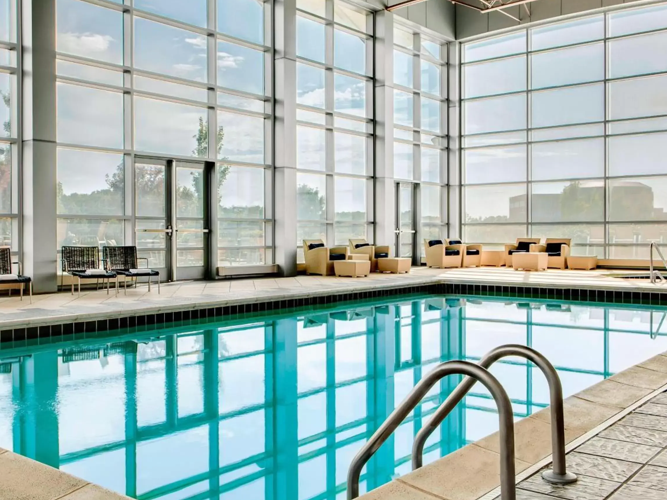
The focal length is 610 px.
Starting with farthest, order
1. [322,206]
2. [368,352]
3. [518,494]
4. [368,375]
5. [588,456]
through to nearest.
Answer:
1. [322,206]
2. [368,352]
3. [368,375]
4. [588,456]
5. [518,494]

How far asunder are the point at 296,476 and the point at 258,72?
10551mm

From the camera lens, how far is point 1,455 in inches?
104

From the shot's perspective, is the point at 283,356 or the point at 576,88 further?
the point at 576,88

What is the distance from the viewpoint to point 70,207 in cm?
938

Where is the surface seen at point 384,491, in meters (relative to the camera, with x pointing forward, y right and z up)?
(2.28, 0.19, -0.90)

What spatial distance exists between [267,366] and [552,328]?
12.4 feet

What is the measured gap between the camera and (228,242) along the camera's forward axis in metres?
11.8

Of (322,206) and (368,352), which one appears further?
(322,206)

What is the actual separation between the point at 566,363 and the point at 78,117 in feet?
26.1

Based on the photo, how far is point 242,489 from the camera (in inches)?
114

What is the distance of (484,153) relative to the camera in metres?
17.1

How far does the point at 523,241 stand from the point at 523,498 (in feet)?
44.4

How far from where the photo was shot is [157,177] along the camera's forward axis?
423 inches

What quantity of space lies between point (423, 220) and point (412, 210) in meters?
0.56

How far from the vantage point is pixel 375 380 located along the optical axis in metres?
5.01

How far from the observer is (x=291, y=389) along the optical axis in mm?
4671

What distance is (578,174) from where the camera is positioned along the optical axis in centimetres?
1566

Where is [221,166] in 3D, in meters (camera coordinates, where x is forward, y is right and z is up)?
(11.70, -2.19, 1.62)

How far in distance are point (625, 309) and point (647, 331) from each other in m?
2.18

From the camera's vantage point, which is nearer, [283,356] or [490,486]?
[490,486]

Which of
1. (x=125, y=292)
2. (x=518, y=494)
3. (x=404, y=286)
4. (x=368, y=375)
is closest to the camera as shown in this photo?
(x=518, y=494)

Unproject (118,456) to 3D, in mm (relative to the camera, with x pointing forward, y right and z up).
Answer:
(3214, -1161, -1115)
